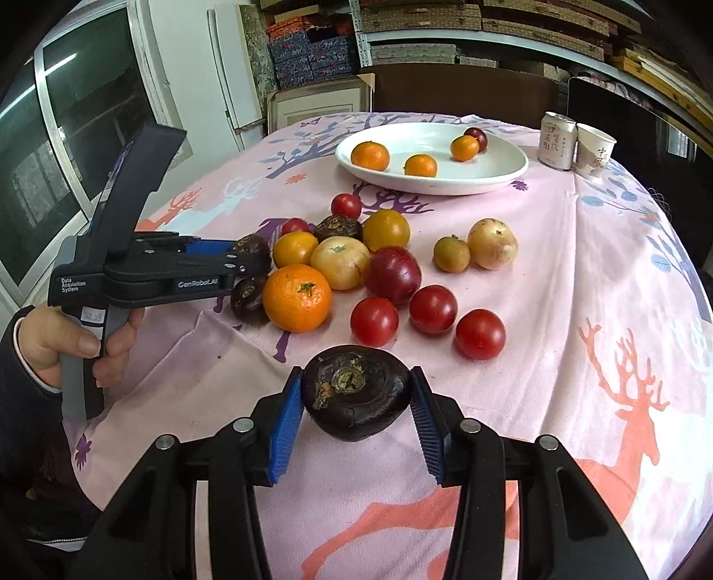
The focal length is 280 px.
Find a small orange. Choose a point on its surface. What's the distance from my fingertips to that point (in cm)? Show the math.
Where the fingertips would meet: at (360, 380), depth: about 12.9 cm
Small orange: at (295, 292), depth: about 16.3 cm
Ahead = object depth - fingertip depth = 16.3 - 12.9 = 3.4 cm
Right of the fingertips: about -3.9 cm
Down from the fingertips: about -4.3 cm
Distance = sqrt(ahead^2 + right^2 + down^2) = sqrt(3.4^2 + (-3.9)^2 + (-4.3)^2) = 6.7 cm
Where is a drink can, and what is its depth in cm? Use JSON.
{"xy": [558, 130], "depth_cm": 26.8}
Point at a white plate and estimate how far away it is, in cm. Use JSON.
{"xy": [496, 167], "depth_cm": 30.0}
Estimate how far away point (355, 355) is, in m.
0.113
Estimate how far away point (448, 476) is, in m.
0.061
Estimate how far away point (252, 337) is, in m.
0.187
